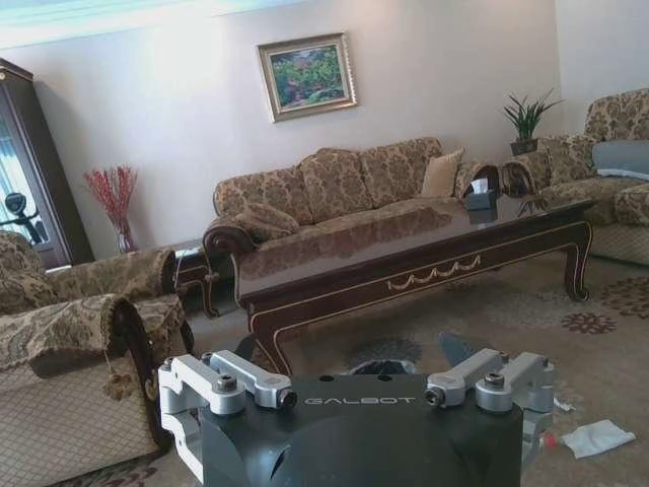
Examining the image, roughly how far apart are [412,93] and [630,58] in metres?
1.792

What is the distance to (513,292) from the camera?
2248 mm

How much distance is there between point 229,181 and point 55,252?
1.405 meters

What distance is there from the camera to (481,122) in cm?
390.1

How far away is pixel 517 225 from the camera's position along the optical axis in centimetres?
179.0

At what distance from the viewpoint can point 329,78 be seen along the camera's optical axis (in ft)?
11.701

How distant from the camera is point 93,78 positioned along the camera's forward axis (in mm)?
3198

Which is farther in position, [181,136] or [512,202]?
[181,136]

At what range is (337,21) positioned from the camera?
11.495 ft

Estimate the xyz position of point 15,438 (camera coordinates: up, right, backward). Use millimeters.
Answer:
(-640, -1046, -1336)

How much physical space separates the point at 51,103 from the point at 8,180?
0.722 metres

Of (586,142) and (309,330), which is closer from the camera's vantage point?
(309,330)

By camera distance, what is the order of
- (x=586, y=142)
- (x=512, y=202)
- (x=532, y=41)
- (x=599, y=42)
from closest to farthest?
(x=512, y=202)
(x=586, y=142)
(x=599, y=42)
(x=532, y=41)

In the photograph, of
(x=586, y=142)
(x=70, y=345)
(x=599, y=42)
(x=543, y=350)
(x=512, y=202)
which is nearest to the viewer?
(x=70, y=345)

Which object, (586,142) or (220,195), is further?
(220,195)

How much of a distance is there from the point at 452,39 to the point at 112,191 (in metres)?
3.323

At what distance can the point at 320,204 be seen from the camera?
11.174 feet

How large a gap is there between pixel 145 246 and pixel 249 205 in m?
1.121

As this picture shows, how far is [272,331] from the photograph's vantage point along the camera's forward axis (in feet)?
5.401

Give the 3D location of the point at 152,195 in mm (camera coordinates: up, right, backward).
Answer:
(458, -1498, -3430)

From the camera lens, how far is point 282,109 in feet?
11.587

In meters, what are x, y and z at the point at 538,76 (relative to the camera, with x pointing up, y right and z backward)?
(1.713, 2.115, -3.955)

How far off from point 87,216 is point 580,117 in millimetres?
4632
